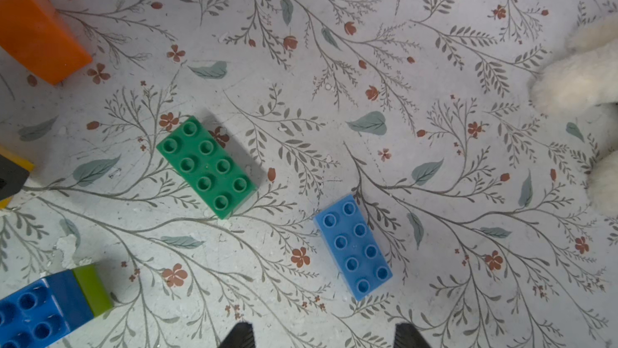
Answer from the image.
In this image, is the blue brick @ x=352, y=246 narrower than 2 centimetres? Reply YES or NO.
NO
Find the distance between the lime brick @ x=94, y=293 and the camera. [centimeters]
Around 17.8 centimetres
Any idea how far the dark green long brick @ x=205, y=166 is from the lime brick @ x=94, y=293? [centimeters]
Around 10.2 centimetres
